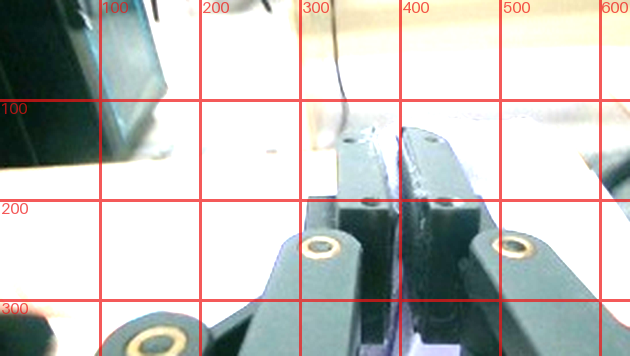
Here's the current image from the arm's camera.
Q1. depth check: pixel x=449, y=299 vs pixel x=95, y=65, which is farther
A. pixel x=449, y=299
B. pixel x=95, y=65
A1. B.

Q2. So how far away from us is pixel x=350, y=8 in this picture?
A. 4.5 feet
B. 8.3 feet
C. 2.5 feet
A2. A.

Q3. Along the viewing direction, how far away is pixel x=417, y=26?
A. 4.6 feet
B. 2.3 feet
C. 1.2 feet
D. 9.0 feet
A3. A.

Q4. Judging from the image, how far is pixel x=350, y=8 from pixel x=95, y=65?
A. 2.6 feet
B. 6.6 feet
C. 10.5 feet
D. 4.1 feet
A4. A.

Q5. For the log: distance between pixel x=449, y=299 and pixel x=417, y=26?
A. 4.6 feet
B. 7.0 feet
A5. A.

